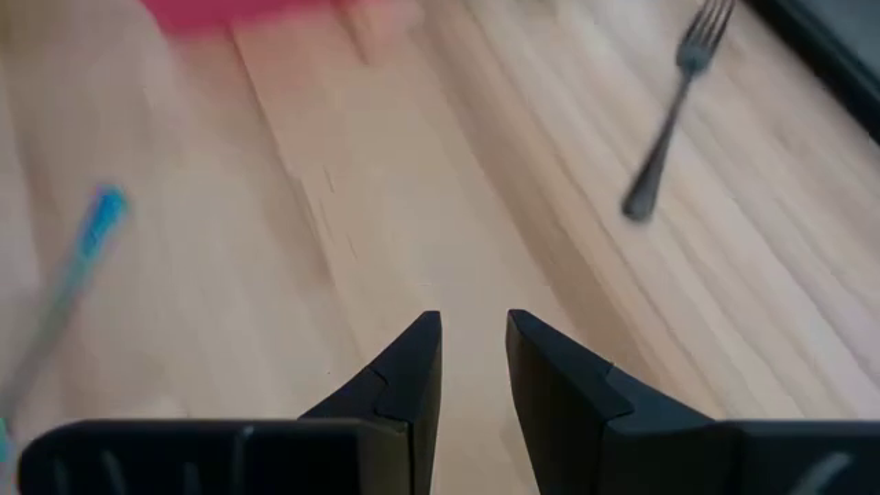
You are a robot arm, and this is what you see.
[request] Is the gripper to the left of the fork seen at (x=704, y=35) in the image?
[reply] yes
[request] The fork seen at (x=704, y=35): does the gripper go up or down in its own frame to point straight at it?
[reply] up
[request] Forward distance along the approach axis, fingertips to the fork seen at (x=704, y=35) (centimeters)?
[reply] 28 centimeters
